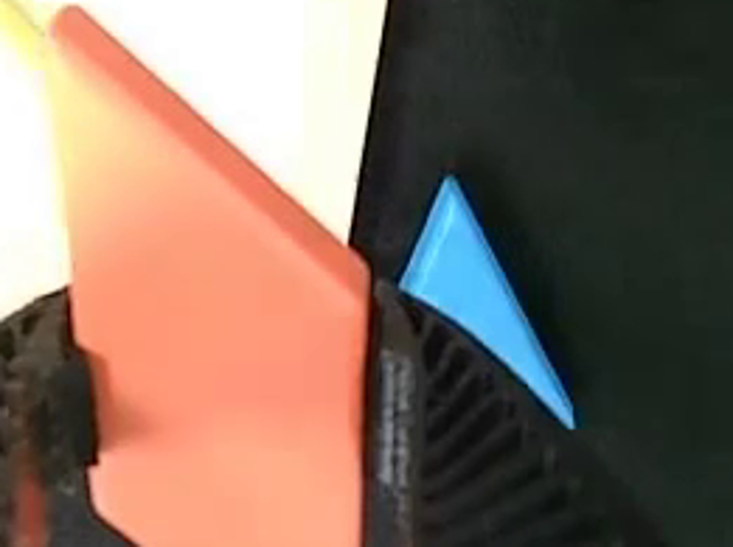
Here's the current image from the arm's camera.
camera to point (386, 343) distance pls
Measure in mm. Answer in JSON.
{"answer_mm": 124}
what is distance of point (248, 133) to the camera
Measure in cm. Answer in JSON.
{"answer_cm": 19.0}
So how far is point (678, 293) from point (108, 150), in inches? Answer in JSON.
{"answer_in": 4.7}
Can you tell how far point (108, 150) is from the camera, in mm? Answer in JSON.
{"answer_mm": 113}
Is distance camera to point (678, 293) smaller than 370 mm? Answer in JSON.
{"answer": true}
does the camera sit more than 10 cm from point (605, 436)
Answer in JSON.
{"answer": true}
